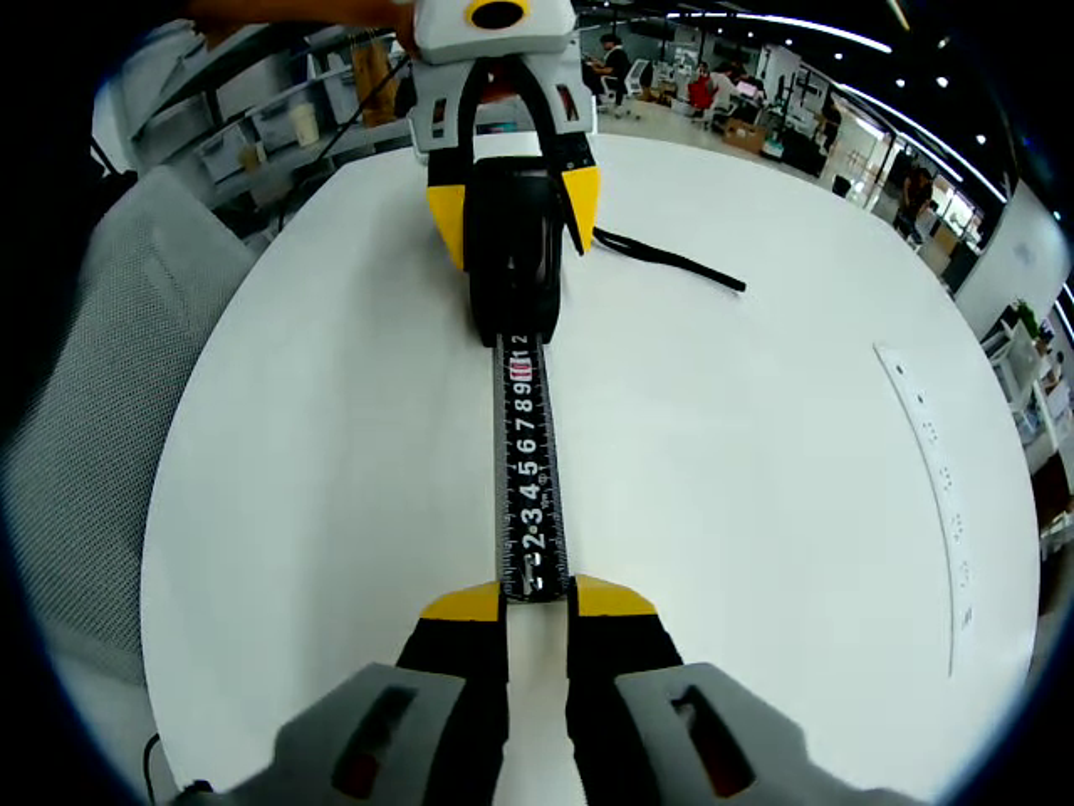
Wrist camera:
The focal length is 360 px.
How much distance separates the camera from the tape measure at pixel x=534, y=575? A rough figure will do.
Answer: 12 centimeters
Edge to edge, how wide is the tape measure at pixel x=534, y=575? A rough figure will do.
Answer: 2 centimeters
